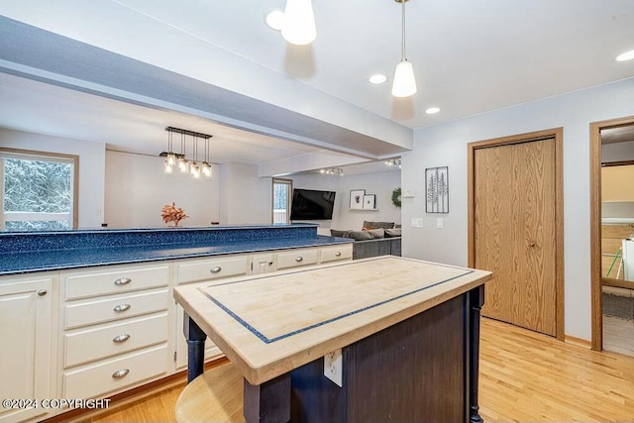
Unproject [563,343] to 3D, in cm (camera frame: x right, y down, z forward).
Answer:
(234, 125, 266)

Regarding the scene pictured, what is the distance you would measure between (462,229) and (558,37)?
205 centimetres

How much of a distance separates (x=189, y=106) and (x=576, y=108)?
11.5 ft

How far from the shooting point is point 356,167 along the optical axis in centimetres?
715

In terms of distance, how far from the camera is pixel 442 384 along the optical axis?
1.32m

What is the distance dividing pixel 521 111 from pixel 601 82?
602 mm

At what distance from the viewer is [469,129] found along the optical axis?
3.32 metres

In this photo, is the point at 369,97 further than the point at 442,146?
No

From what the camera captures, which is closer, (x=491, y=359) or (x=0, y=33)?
(x=0, y=33)

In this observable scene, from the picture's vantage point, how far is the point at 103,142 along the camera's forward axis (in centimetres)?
455

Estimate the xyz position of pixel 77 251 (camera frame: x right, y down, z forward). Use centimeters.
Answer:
(-185, 31, 217)

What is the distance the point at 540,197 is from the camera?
2.87 metres

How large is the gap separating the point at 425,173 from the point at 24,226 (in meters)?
5.87

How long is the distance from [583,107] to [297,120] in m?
2.66

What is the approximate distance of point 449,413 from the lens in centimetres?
137

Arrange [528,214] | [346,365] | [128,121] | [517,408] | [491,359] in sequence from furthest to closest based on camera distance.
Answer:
[128,121]
[528,214]
[491,359]
[517,408]
[346,365]

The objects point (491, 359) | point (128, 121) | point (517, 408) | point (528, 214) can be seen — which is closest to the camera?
point (517, 408)

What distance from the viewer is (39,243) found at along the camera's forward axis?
207 centimetres

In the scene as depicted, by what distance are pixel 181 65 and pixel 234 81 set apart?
14.2 inches

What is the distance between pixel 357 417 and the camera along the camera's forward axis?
93 centimetres

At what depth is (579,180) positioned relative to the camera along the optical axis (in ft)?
8.57

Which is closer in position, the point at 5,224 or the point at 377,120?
the point at 377,120

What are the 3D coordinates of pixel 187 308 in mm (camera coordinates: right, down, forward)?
(-473, 355, 1024)
